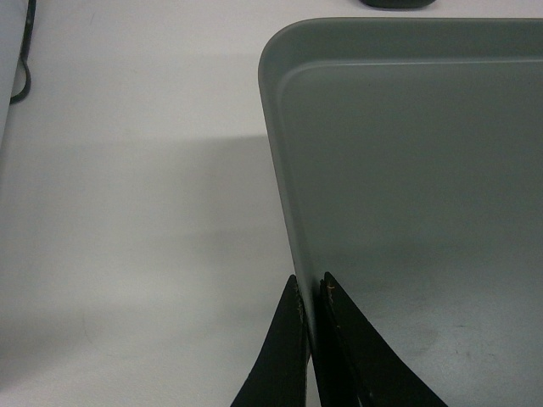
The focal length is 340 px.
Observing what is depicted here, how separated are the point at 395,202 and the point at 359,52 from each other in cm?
7.8

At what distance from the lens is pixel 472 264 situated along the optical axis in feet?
0.36

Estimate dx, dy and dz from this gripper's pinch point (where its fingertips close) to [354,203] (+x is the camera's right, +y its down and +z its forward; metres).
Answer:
(0.019, -0.025, 0.019)

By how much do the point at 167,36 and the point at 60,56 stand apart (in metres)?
0.08

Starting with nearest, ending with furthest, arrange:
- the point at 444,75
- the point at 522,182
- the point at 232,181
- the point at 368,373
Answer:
the point at 368,373, the point at 522,182, the point at 444,75, the point at 232,181

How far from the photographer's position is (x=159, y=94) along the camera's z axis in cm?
24.2

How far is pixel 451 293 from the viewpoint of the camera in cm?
10.5

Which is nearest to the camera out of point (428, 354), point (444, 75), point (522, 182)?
point (428, 354)

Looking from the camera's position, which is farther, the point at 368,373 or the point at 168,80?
the point at 168,80

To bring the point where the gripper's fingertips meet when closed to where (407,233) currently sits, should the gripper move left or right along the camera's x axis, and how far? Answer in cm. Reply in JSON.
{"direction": "right", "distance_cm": 3.5}

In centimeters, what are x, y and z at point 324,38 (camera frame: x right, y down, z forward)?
(2.1, -7.3, 14.5)

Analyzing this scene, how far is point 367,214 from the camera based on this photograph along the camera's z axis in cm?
11.6

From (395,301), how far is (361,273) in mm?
13

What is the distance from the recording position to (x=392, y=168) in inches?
5.05

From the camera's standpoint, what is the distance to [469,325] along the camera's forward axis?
0.331ft

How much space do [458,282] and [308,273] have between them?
0.162 feet

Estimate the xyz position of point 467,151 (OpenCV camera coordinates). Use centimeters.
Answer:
(7.9, -2.4, 13.8)

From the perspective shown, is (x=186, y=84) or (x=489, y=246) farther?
(x=186, y=84)

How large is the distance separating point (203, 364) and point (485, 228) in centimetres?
13.4

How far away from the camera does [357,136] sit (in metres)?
0.14

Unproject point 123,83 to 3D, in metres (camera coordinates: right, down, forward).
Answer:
(-0.109, -0.090, 0.244)

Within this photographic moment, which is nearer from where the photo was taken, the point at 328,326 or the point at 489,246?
the point at 328,326

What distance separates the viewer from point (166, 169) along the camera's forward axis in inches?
8.31

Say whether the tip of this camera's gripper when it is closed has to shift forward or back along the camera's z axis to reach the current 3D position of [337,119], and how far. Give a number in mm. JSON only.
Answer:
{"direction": "forward", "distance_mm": 41}

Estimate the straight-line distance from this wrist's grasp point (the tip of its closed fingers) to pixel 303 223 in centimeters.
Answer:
2.6

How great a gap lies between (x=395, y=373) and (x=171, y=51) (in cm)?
27.6

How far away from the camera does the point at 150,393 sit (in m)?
0.15
